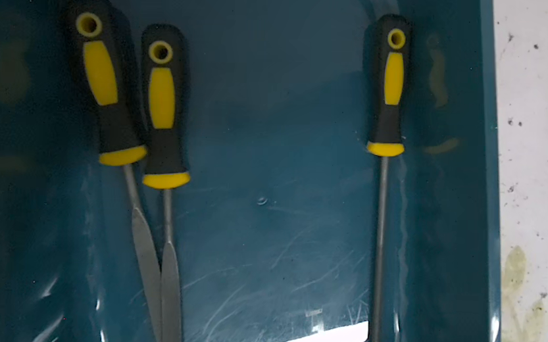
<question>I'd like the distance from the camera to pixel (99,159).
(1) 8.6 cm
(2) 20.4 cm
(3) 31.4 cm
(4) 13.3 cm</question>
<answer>2</answer>
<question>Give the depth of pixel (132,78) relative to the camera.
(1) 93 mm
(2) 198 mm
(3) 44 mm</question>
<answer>2</answer>
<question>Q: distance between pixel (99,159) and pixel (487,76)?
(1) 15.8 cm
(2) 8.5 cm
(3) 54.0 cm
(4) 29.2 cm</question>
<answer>1</answer>
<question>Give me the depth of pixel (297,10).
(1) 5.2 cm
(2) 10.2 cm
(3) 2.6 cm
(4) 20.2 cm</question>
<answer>4</answer>
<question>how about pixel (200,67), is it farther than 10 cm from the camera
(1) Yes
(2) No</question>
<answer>1</answer>
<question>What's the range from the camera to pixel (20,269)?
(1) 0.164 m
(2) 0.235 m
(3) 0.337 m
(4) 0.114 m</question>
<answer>1</answer>
